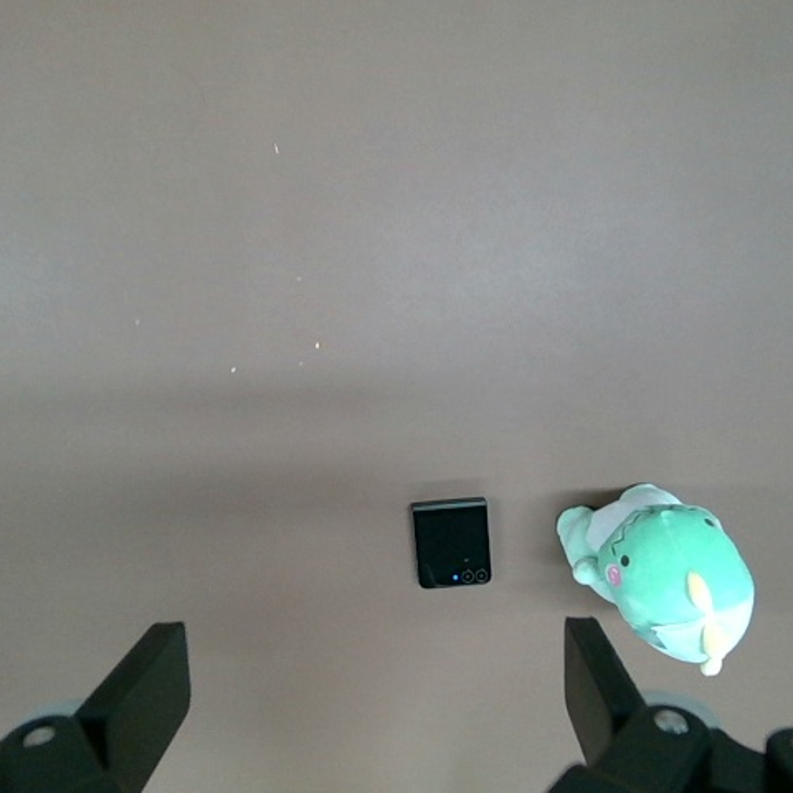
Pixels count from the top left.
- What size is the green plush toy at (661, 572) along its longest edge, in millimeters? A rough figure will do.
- About 151mm.
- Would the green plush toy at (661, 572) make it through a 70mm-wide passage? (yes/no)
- No.
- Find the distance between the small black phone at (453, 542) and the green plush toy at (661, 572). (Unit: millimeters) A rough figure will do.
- About 212mm.
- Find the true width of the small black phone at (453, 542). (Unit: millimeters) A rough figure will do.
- About 70mm.
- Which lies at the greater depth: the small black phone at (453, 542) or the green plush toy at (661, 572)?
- The small black phone.
